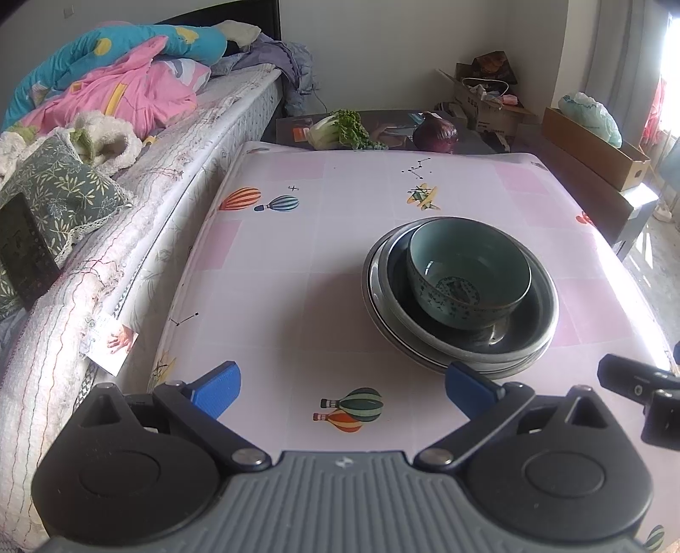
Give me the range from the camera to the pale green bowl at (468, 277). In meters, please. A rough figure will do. Approximately 0.31 m.
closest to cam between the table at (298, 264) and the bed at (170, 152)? The table.
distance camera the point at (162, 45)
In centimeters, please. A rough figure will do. Approximately 55 cm.
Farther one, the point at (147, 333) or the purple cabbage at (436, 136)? The purple cabbage at (436, 136).
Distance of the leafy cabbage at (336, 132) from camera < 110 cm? Yes.
